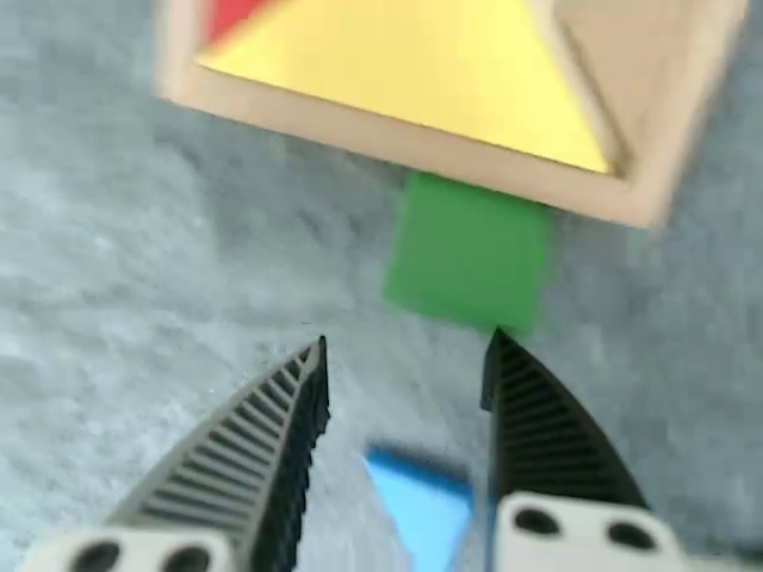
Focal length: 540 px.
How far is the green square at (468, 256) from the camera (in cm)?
12.9
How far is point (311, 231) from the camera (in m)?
0.139
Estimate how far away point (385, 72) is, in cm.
11.8
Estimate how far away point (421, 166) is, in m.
0.123
